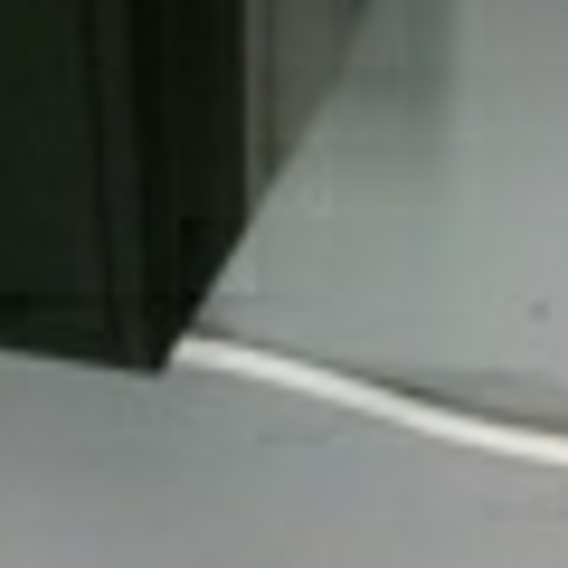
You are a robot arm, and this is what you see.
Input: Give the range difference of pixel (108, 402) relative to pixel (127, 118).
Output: ~0.180 m
